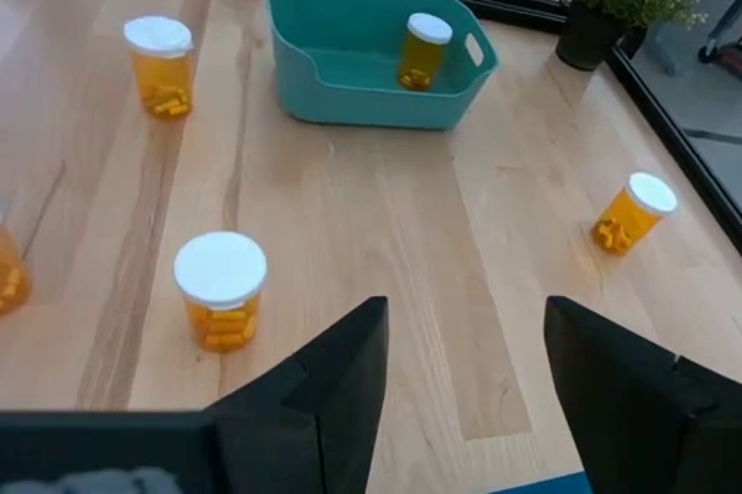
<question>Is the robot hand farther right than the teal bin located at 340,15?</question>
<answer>Yes.</answer>
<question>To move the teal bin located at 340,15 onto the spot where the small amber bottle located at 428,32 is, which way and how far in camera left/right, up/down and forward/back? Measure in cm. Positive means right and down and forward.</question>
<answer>8.8, 2.7, -2.2</answer>
